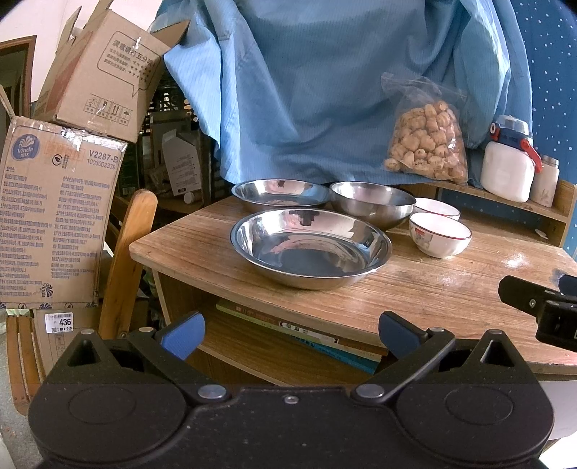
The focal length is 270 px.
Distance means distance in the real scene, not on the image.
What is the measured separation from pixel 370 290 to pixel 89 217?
0.40m

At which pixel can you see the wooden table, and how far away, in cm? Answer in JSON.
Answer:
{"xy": [433, 289], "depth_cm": 24.7}

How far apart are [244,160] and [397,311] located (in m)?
0.40

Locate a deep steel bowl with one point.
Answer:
[373, 204]

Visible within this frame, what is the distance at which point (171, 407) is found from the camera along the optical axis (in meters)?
0.05

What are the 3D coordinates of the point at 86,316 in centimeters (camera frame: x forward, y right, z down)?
(36.2, -36.0, 12.0)

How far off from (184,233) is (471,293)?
0.35m

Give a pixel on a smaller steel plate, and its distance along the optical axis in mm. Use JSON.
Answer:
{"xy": [280, 193], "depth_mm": 453}

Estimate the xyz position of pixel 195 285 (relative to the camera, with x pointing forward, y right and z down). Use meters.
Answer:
(0.252, -0.093, 0.036)

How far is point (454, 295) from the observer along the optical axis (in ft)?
0.78

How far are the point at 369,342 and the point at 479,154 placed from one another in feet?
1.56

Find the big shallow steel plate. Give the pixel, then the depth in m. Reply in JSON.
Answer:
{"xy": [310, 247], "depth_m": 0.301}

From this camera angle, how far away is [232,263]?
0.28 meters

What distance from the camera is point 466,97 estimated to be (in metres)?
0.40

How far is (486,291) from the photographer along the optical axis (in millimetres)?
239

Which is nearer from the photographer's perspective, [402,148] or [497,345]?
[497,345]

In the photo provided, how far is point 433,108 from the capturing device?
0.39 m

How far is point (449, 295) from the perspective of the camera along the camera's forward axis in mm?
236

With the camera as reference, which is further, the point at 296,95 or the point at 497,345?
the point at 296,95

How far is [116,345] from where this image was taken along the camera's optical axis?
0.08 m

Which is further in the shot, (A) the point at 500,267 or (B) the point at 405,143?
(B) the point at 405,143
